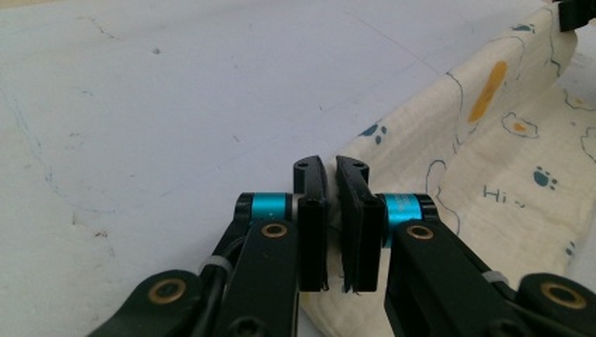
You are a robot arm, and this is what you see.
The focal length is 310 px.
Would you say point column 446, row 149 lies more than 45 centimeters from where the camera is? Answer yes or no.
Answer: no
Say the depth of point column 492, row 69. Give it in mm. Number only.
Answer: 192
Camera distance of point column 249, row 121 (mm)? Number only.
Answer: 197
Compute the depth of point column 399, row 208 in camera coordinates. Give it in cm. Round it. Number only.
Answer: 8
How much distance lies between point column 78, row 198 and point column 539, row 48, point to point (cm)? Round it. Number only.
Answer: 31
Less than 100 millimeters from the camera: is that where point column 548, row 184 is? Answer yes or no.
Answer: no
